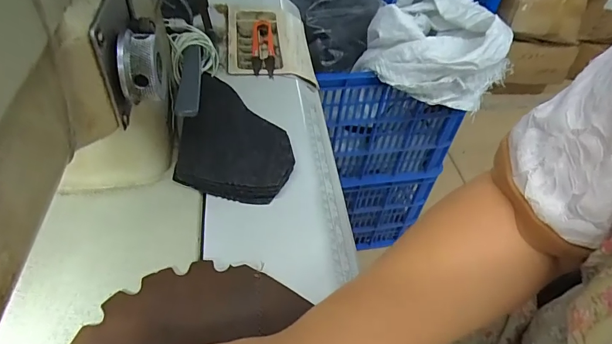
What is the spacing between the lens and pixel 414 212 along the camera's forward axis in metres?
1.066

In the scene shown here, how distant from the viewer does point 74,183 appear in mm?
337

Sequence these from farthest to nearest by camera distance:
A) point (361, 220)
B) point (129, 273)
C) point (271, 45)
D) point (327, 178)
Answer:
point (361, 220)
point (271, 45)
point (327, 178)
point (129, 273)

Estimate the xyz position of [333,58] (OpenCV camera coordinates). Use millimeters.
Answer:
(50, -205, 752)

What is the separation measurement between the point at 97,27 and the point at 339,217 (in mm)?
234

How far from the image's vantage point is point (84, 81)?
198mm

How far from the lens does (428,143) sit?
87.9 centimetres

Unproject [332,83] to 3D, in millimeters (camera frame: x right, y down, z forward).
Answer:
(46, -152, 716)

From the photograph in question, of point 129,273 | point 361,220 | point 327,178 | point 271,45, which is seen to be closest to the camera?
point 129,273

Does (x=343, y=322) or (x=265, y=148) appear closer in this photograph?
(x=343, y=322)

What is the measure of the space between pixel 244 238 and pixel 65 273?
0.407 ft

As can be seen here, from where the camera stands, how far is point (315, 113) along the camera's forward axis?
0.444m

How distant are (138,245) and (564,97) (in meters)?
0.306

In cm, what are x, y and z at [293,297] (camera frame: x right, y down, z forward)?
(-0.9, 8.7, 28.9)

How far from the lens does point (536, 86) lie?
1531 millimetres

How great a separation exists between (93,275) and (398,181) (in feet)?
2.461

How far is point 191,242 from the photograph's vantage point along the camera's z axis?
1.027ft

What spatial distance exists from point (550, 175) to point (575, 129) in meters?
0.030

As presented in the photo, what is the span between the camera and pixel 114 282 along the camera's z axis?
0.942ft

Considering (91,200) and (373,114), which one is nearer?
(91,200)

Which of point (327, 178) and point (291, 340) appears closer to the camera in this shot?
point (291, 340)

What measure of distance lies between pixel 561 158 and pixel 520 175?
2.6cm

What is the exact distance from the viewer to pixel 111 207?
33.1cm
